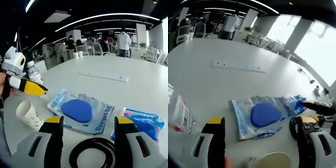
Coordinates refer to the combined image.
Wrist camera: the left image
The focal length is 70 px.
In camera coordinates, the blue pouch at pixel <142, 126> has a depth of 112 millimetres.
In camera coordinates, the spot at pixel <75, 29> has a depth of 4683 millimetres.
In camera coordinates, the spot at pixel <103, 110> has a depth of 200 millimetres.
